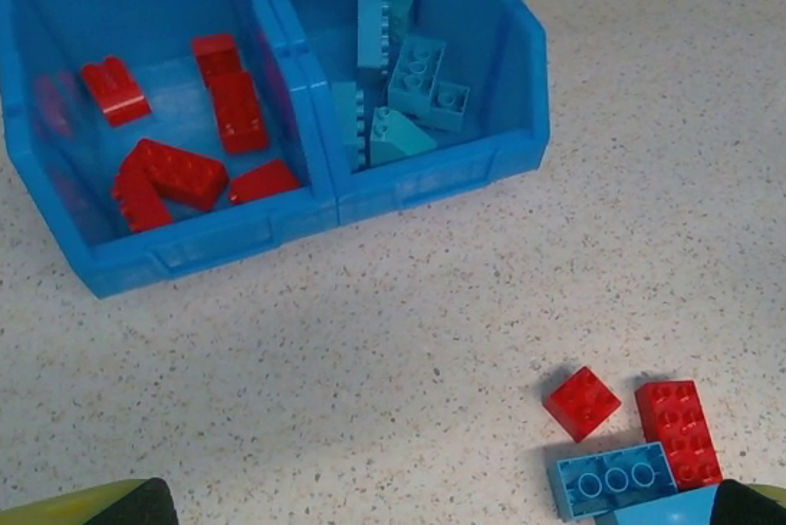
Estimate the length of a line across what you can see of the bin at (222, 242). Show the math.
Actual size: about 31.1 cm
Edge pixels: (5, 129), (549, 129)
Size in the image = 549 - 5 = 544 px
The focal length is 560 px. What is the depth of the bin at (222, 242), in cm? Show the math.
Distance = focal length * actual size / size in the image = 560 * 31.1 / 544 = 32.0 cm
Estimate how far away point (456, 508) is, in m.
0.32
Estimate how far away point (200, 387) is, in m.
0.34
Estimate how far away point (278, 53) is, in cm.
31.8
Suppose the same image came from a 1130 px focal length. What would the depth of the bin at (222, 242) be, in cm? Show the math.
Distance = focal length * actual size / size in the image = 1130 * 31.1 / 544 = 64.6 cm
